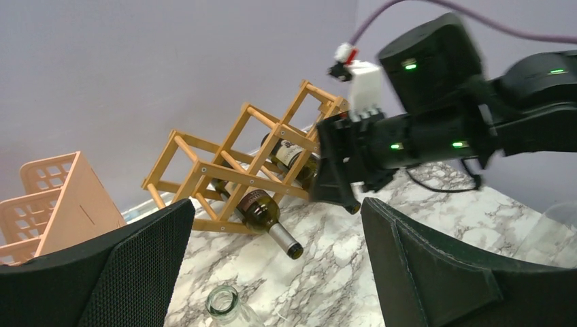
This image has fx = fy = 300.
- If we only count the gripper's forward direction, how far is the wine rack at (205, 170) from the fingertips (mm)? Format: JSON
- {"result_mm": 212}
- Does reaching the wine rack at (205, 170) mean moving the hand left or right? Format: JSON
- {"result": "left"}
